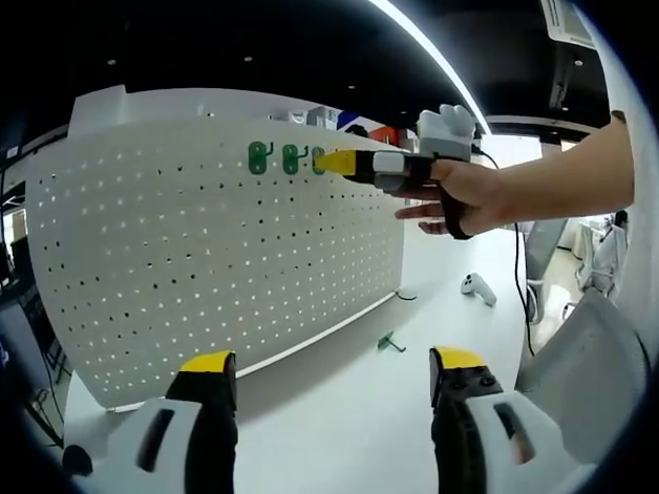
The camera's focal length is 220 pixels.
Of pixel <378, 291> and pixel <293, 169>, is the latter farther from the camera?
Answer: No
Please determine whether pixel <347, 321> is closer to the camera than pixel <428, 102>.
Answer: Yes
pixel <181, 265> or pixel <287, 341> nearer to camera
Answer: Pixel <181, 265>
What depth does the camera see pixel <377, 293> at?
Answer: 50.6 centimetres
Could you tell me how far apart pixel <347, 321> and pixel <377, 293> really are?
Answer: 10.6 centimetres
